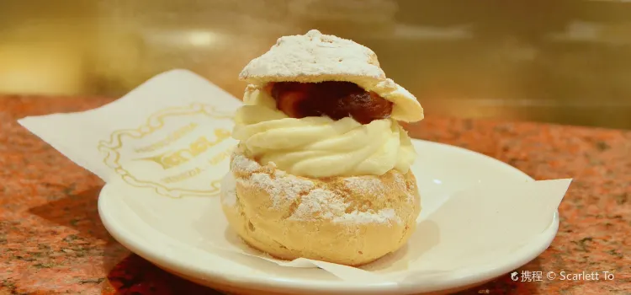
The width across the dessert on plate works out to 7.3cm.
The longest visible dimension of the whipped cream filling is 7.3cm.
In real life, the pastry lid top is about 7.0cm long.
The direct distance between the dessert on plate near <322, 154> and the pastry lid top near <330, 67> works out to 3.5cm.
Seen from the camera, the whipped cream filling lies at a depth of 38.0cm.
